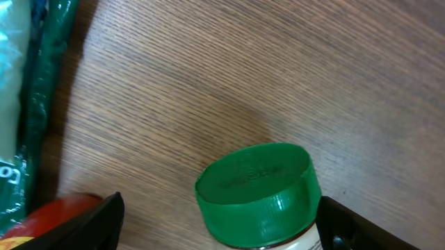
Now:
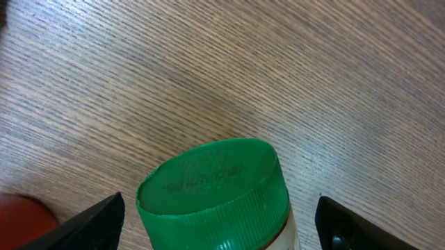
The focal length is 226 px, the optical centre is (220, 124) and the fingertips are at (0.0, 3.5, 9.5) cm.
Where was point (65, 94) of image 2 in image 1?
[125, 110]
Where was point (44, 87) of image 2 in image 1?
[109, 104]
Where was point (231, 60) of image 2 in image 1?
[263, 77]
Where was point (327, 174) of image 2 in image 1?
[349, 174]
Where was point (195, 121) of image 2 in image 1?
[232, 130]
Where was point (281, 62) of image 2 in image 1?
[306, 76]
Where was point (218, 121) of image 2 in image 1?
[252, 129]
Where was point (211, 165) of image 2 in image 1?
[254, 166]
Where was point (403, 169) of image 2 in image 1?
[423, 169]
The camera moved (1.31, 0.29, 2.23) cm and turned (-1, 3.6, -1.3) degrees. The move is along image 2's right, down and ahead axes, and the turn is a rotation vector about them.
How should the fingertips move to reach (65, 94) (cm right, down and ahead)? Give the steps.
Same point in image 1: (125, 110)
Lens distortion: small
Corrected for the turn = (125, 110) rotated by (1, -3.6, 1.3) degrees = (108, 103)
Shift in x = 108 - 65 = 43 px
Pixels from centre = 108 - 220 = -112 px
Depth = (focal length · move right - pixels from centre · move ahead) / shift = (226 · 1.31 - (-112) · 2.23) / 43 = (296.06 - (-249.76)) / 43 = 545.82 / 43 = 12.7 cm
Right of the camera = (x - centre x) · depth / focal length = (65 - 220) · 12.7 / 226 = -8.7 cm
Down from the camera = (y - centre y) · depth / focal length = (94 - 124) · 12.7 / 226 = -1.7 cm
Offset = (right, down, depth) - fingertips = (-8.7, -1.7, 12.7) - (0.0, 3.5, 9.5) = (-8.7, -5.2, 3.2) cm
Between the fingers? no
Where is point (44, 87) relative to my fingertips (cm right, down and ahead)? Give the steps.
Same point in image 1: (109, 104)
Lens distortion: small
Corrected for the turn = (109, 104) rotated by (1, -3.6, 1.3) degrees = (91, 97)
Shift in x = 91 - 44 = 47 px
Pixels from centre = 91 - 220 = -129 px
Depth = (focal length · move right - pixels from centre · move ahead) / shift = (226 · 1.31 - (-129) · 2.23) / 47 = (296.06 - (-287.67)) / 47 = 583.73 / 47 = 12.4 cm
Right of the camera ≈ -9.8 cm
Down from the camera ≈ -2.1 cm
Offset = (right, down, depth) - fingertips = (-9.8, -2.1, 12.4) - (0.0, 3.5, 9.5) = (-9.8, -5.6, 2.9) cm
Between the fingers? no
